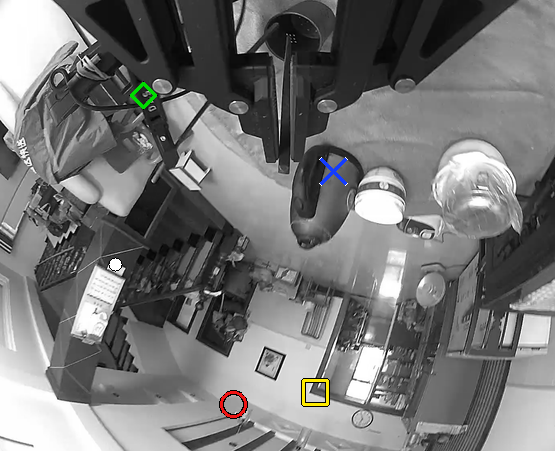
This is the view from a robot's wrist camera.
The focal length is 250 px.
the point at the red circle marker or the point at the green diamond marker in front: point at the green diamond marker
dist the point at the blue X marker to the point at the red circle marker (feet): 15.2
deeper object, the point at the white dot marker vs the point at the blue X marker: point at the white dot marker
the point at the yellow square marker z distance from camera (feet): 12.2
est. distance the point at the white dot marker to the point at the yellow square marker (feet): 12.6
